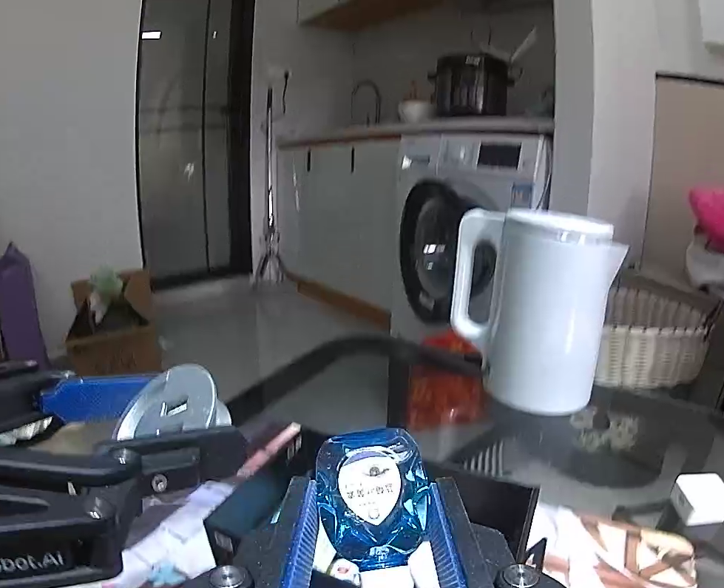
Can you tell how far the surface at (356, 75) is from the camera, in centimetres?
264.6 centimetres
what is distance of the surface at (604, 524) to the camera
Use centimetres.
30.0 centimetres
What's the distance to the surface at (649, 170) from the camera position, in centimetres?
136.4 centimetres
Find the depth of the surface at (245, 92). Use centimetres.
239.4 centimetres
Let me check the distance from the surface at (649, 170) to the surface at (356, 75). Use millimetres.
1894 millimetres
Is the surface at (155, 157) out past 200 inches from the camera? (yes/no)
no
